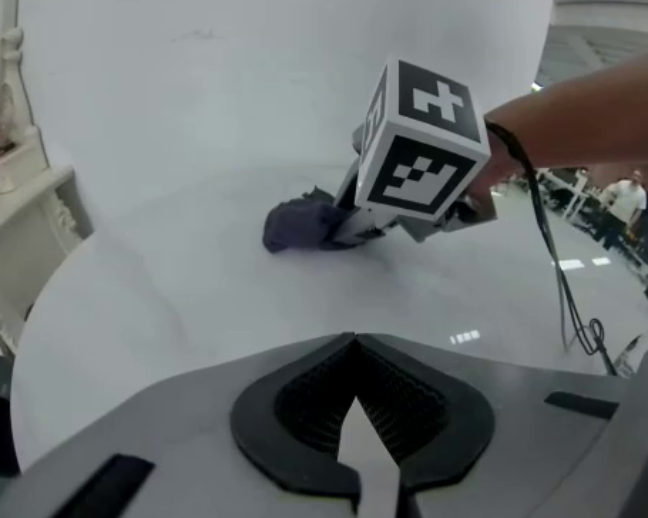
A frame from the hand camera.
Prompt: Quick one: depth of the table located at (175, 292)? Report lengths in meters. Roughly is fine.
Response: approx. 0.20 m

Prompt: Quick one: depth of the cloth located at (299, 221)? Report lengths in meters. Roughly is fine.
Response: approx. 0.24 m

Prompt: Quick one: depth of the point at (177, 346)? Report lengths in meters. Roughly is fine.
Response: approx. 0.16 m

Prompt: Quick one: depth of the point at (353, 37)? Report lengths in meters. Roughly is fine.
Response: approx. 0.28 m

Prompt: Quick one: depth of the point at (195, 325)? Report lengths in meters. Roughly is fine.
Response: approx. 0.18 m

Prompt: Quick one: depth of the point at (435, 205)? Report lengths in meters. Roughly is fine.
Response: approx. 0.13 m

